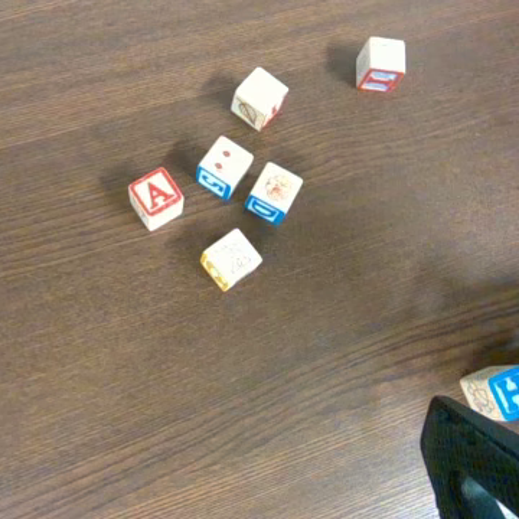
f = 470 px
Input: Which one is less far from the gripper tips: the bird cube near (261, 92) or the pale block near (229, 260)? Return JSON.
Output: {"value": "pale block"}
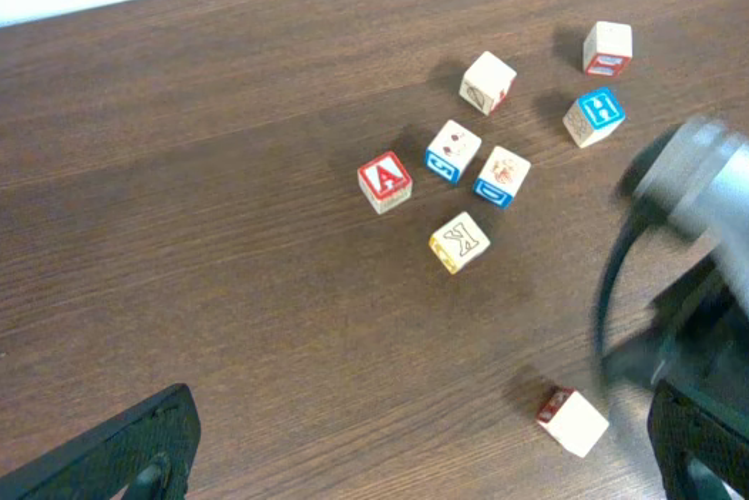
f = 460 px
Input: Which one is less far from the gripper tips: the bird cube near (490, 74) or the pale block near (459, 242)? Return JSON.
Output: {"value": "pale block"}
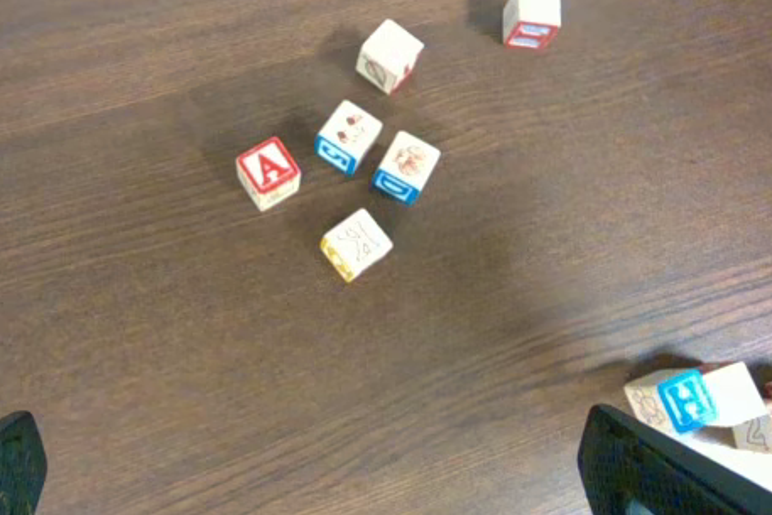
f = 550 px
Input: Which one is less far from the gripper tips: the pale block near (357, 243) or the bird cube near (350, 132)? Return JSON.
Output: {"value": "pale block"}
